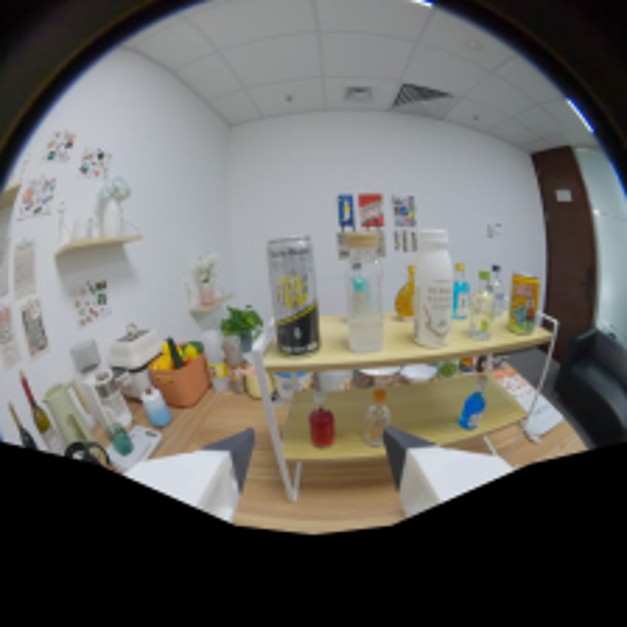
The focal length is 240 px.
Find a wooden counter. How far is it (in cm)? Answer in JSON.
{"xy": [337, 491], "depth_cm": 40.4}
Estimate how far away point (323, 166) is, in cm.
183.5
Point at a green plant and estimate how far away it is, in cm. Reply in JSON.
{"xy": [242, 326], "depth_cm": 147.1}
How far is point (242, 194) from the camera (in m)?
1.942
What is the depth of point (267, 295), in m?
2.188
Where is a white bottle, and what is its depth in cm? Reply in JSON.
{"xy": [435, 289], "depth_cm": 26.7}
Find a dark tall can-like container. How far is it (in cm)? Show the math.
Position in the image: (295, 295)
Edges: (288, 238), (300, 355)
Size in pixels = sqrt((300 - 288)**2 + (355 - 238)**2) = 118 px
Actual size ~ 13.8 cm
Distance from the camera = focal length * actual size / size in pixels = 240 * 13.8 / 118 = 28.1 cm
